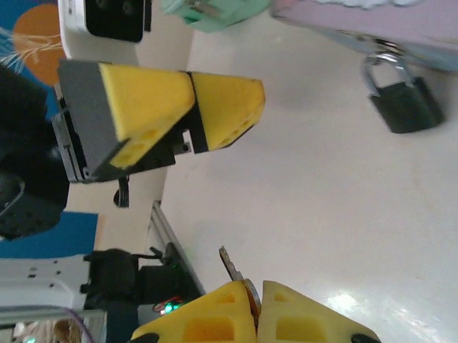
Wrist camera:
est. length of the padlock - 2.0 inches.
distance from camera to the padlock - 6.6 inches.
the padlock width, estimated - 1.1 inches.
